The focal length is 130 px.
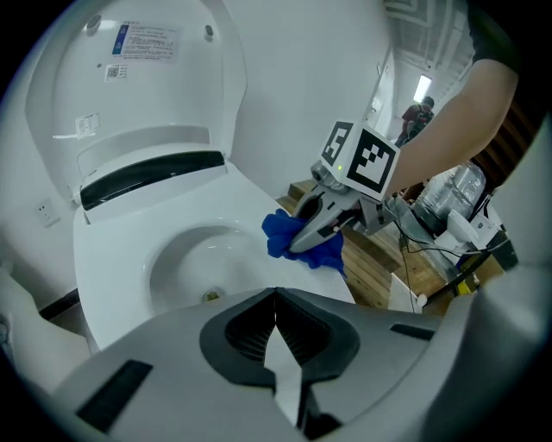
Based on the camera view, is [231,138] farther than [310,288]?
Yes

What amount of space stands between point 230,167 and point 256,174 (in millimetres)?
415

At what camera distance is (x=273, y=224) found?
19.8 cm

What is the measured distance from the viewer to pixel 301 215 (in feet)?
0.734

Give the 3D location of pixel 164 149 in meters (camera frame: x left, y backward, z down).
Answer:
(0.236, -0.207, -0.153)

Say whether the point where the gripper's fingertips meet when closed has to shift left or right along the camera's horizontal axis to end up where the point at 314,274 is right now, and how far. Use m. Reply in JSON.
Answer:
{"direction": "right", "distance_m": 0.060}

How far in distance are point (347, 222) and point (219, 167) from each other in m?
0.291

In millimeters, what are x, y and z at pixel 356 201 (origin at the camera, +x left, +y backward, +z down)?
(-91, -132, -22)

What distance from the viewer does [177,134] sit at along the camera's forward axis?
233 mm

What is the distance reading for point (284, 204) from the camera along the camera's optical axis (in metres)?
1.015

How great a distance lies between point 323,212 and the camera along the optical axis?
169 millimetres

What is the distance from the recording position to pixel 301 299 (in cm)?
8.4

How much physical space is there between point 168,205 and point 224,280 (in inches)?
11.24

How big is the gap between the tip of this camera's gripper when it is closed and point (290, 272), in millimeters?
131

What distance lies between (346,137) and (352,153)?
23mm

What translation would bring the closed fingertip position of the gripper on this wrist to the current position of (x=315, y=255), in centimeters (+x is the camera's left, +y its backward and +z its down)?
(-5.5, -8.8, 0.0)

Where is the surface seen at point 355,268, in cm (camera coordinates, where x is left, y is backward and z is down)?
(-49.6, -70.4, 29.2)

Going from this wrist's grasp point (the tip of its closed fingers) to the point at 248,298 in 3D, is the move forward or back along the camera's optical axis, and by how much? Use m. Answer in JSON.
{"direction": "back", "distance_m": 0.023}

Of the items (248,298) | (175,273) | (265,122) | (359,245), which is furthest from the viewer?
(359,245)

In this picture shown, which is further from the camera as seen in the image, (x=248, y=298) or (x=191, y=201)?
(x=191, y=201)

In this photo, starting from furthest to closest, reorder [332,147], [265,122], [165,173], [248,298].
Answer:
[265,122], [165,173], [332,147], [248,298]

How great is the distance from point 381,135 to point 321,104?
3.024 feet

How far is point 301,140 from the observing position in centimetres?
79.0

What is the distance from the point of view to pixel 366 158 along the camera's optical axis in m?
0.108

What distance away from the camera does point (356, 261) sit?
74.9cm

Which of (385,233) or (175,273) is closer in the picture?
(175,273)

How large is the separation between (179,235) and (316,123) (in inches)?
40.45
